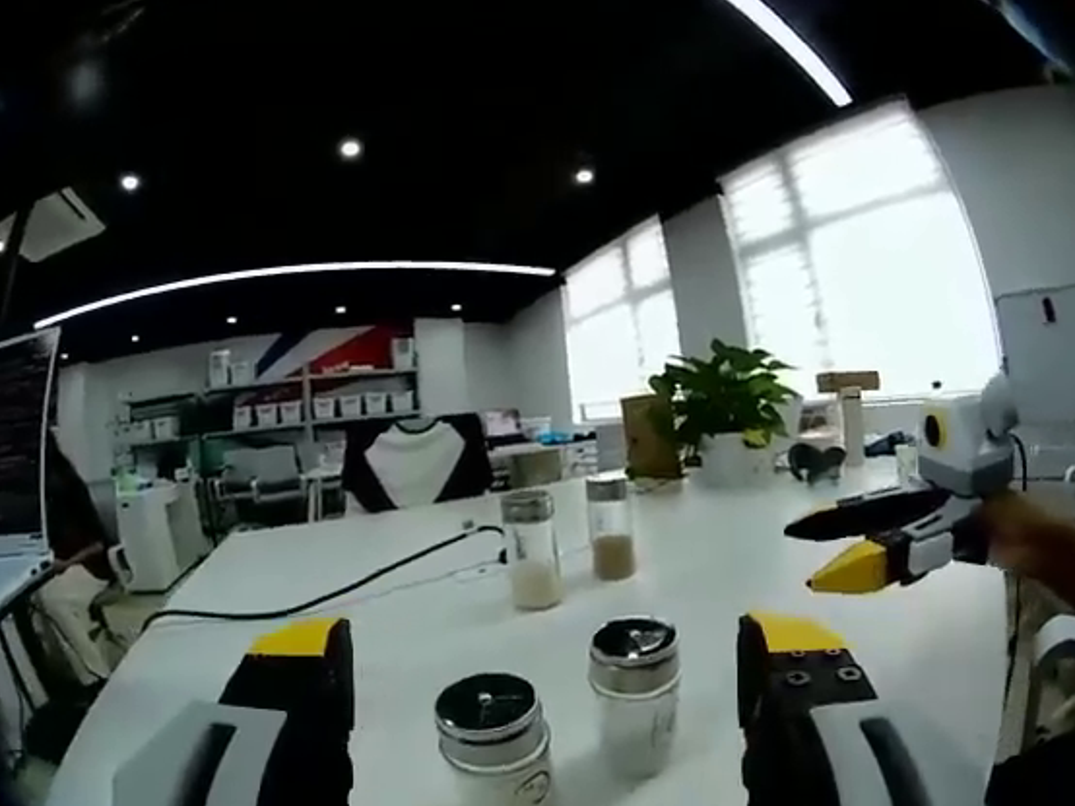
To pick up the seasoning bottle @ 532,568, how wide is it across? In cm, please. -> 5.0 cm
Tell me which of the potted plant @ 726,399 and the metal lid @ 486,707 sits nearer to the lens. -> the metal lid
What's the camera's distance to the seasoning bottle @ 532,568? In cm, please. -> 40.4 cm
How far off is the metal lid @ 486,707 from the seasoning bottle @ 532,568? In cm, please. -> 27.1 cm
